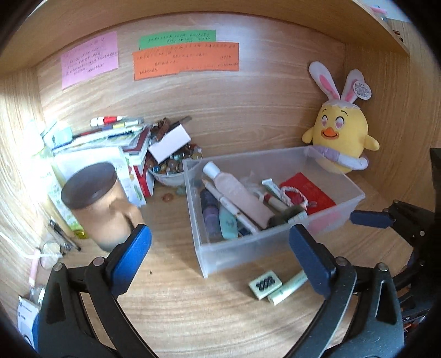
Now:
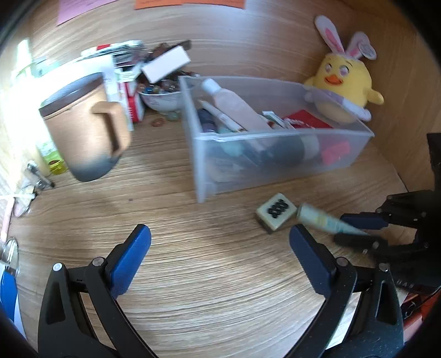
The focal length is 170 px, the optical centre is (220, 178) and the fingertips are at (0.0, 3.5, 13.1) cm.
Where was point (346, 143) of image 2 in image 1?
[334, 215]
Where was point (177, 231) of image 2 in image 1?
[187, 298]
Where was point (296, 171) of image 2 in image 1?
[287, 245]
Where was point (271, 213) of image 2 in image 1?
[260, 286]
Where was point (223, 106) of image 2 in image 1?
[223, 190]
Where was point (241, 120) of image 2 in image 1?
[239, 203]
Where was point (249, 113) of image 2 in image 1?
[245, 195]
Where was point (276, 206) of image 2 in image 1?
[264, 282]
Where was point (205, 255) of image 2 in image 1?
[209, 316]
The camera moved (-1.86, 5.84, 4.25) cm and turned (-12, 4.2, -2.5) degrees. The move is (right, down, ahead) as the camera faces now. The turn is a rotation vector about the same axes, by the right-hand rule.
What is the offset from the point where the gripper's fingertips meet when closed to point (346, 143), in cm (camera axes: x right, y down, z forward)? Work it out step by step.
Same point in image 1: (334, 215)
Lens distortion: too large to triangulate
Estimated depth ≈ 16.5 cm
Right of the camera ≈ 15.7 cm
Down from the camera ≈ -4.3 cm
From the fingertips = (right, down, depth) − fingertips = (15.7, -4.3, 16.5) − (0.0, 3.5, 13.1) = (15.7, -7.8, 3.4) cm
Between the fingers? no
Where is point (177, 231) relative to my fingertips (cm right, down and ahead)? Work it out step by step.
Same point in image 1: (187, 298)
Lens distortion: too large to triangulate
Estimated depth ≈ 14.3 cm
Right of the camera ≈ -3.9 cm
Down from the camera ≈ 4.8 cm
From the fingertips = (right, down, depth) − fingertips = (-3.9, 4.8, 14.3) − (0.0, 3.5, 13.1) = (-3.9, 1.3, 1.2) cm
Between the fingers? maybe
